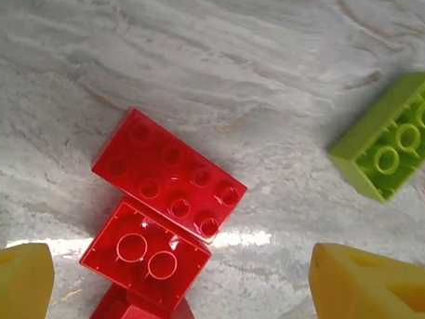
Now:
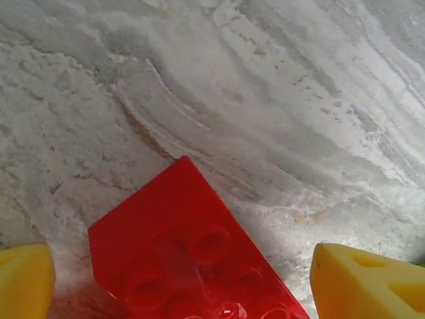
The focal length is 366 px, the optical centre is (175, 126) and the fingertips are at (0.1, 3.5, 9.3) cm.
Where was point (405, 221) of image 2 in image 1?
[303, 116]
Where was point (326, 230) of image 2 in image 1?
[245, 134]
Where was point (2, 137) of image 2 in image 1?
[33, 120]
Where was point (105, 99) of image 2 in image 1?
[77, 88]
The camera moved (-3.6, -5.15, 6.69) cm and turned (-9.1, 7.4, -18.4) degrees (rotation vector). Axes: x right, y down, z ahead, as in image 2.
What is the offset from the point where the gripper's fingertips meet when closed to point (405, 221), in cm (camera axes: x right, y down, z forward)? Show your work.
Match in image 1: (303, 116)
Lens distortion: small
Corrected for the turn = (303, 116) rotated by (9.1, -7.4, 18.4) degrees = (259, 92)
Shift in x = 259 − 405 = -146 px
Pixels from centre = 259 − 175 = 84 px
Depth = (focal length × move right − pixels from centre × move ahead) ÷ shift = (366 × (-3.6) − 84 × 6.69) ÷ (-146) = (-1317.6 − 561.96) ÷ (-146) = -1879.56 ÷ (-146) = 12.9 cm
Right of the camera = (x − centre x) × depth ÷ focal length = (405 − 175) × 12.9 ÷ 366 = 8.1 cm
Down from the camera = (y − centre y) × depth ÷ focal length = (221 − 126) × 12.9 ÷ 366 = 3.3 cm
Offset = (right, down, depth) − fingertips = (8.1, 3.3, 12.9) − (0.1, 3.5, 9.3) = (8.0, -0.2, 3.6) cm
Is that point where the fingertips would close? no
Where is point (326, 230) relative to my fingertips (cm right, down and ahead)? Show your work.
Match in image 1: (245, 134)
Lens distortion: small
Corrected for the turn = (245, 134) rotated by (9.1, -7.4, 18.4) degrees = (201, 91)
Shift in y = 91 − 230 = -139 px
Pixels from centre = 91 − 126 = -35 px
Depth = (focal length × move down − pixels from centre × move ahead) ÷ shift = (366 × (-5.15) − (-35) × 6.69) ÷ (-139) = (-1884.9 − (-234.15)) ÷ (-139) = -1650.75 ÷ (-139) = 11.9 cm
Right of the camera = (x − centre x) × depth ÷ focal length = (326 − 175) × 11.9 ÷ 366 = 4.9 cm
Down from the camera = (y − centre y) × depth ÷ focal length = (230 − 126) × 11.9 ÷ 366 = 3.4 cm
Offset = (right, down, depth) − fingertips = (4.9, 3.4, 11.9) − (0.1, 3.5, 9.3) = (4.8, -0.1, 2.6) cm
Is that point where the fingertips would close? no
